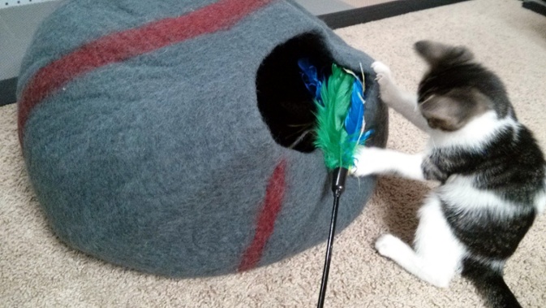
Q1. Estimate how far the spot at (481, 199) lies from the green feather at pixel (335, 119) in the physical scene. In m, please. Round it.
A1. Approximately 0.19 m

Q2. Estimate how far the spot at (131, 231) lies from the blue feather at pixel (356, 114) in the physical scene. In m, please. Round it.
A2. Approximately 0.29 m

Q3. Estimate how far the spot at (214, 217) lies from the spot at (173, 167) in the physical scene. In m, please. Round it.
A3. Approximately 0.07 m

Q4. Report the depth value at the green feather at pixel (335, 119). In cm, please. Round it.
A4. Approximately 84 cm

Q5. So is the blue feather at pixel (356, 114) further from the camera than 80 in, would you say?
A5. Nope

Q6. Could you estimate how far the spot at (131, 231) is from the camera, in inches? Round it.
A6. Approximately 30 in

